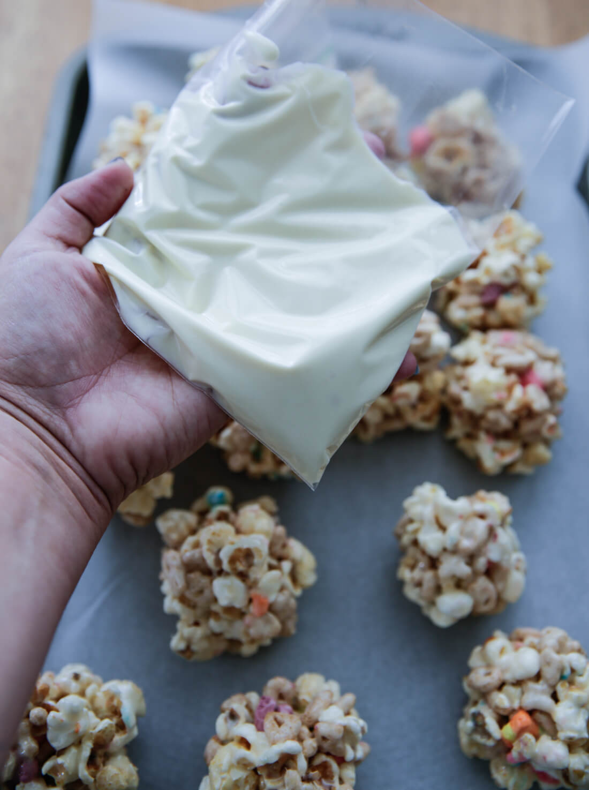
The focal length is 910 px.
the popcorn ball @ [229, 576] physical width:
3 in
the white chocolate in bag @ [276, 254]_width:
5 in
